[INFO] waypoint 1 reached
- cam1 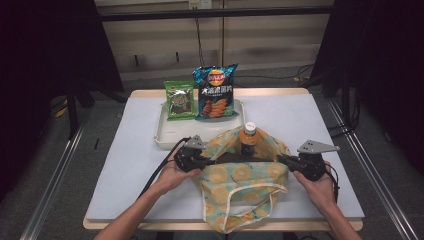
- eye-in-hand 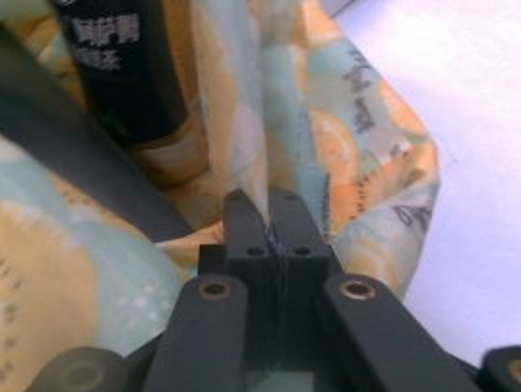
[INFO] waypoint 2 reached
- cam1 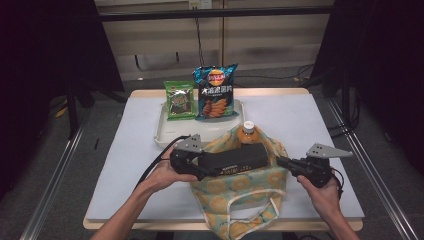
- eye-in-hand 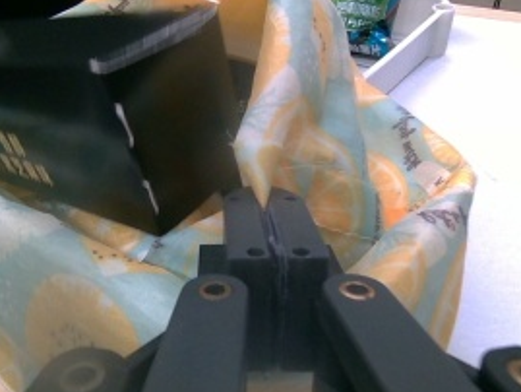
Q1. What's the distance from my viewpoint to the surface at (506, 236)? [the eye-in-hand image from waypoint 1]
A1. 18.6 centimeters.

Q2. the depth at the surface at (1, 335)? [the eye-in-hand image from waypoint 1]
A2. 7.1 centimeters.

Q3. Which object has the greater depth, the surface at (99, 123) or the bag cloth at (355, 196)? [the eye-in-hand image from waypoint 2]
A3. The bag cloth at (355, 196).

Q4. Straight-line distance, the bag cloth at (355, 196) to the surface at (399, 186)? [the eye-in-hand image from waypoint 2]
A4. 2.8 centimeters.

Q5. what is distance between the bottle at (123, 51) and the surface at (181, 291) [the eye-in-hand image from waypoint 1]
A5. 9.4 centimeters.

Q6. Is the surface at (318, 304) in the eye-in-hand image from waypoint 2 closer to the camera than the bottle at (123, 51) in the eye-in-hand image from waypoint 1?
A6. Yes.

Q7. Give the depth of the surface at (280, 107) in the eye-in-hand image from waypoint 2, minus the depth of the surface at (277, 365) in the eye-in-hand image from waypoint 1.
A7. 2.6 centimeters.

